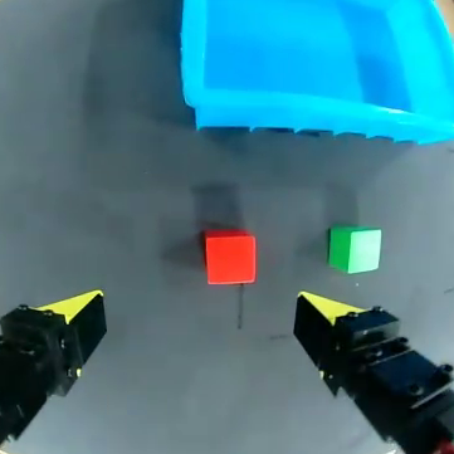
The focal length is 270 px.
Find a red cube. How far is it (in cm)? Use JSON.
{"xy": [232, 257], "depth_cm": 15.5}
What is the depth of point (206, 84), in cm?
17.7
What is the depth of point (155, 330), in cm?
18.1
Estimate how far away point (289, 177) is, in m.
0.183
